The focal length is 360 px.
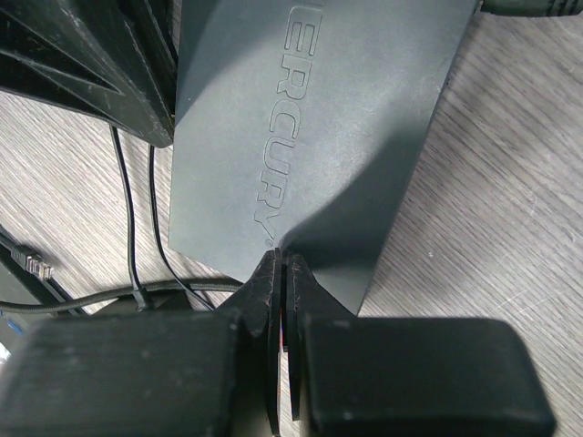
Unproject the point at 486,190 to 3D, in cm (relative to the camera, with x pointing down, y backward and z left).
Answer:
(-1.0, -13.6, -7.4)

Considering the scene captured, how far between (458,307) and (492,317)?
0.045ft

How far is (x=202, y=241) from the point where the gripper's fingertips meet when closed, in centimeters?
4.3

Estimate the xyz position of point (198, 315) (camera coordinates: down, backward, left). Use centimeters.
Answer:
(1.0, -3.5, 0.9)

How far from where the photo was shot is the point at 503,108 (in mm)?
124

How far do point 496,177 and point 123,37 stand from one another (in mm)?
137

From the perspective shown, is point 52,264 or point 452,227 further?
point 52,264

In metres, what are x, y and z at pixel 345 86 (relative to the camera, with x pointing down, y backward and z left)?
(-0.044, -0.119, -0.018)

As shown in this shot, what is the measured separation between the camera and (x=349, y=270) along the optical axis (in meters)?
0.14

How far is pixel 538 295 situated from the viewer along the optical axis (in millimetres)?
141

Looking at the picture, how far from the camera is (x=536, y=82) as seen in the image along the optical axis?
11.8 centimetres

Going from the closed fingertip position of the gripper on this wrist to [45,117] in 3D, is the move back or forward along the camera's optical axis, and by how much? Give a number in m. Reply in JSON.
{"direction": "forward", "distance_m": 0.071}

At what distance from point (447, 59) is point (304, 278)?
0.08 meters

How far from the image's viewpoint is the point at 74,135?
215mm

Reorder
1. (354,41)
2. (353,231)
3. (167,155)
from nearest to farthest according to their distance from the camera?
1. (354,41)
2. (353,231)
3. (167,155)

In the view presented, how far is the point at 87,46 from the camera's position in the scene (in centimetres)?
10.8

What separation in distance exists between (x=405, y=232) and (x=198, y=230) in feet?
0.31

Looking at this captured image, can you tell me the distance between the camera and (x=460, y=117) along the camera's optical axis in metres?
0.13

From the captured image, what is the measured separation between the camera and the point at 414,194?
0.482ft

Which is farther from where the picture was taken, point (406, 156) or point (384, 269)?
point (384, 269)

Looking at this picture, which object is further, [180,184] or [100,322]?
[180,184]

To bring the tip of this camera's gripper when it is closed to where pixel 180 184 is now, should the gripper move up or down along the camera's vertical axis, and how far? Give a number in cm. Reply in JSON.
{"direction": "up", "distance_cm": 3.3}

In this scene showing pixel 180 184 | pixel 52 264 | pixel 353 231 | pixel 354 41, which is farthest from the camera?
pixel 52 264

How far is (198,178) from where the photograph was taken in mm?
155

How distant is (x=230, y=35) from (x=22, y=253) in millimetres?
254

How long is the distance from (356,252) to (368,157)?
37mm

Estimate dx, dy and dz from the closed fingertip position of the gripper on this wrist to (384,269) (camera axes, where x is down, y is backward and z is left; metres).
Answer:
(0.005, -0.015, -0.045)
